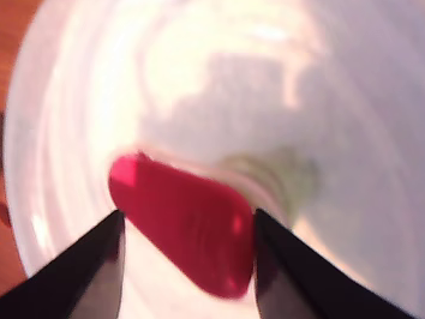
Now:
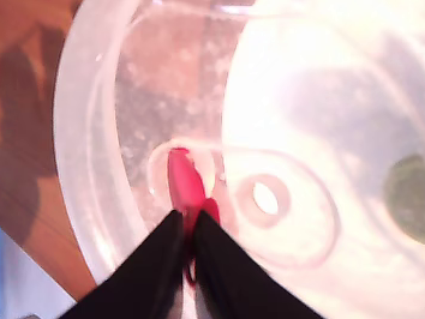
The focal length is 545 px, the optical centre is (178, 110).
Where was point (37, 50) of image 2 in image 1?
out of view
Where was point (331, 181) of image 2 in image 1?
hidden
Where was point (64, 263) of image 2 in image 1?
out of view
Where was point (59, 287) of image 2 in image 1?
out of view
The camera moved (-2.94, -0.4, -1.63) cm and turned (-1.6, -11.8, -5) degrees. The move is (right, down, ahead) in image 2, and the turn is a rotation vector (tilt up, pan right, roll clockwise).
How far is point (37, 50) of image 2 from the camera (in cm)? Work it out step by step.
Match in image 1: out of view, so can't triangulate
Depth by eye ≈ 44.0 cm
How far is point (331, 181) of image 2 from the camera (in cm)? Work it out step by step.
Match in image 1: hidden, so can't triangulate
Depth by eye ≈ 23.6 cm
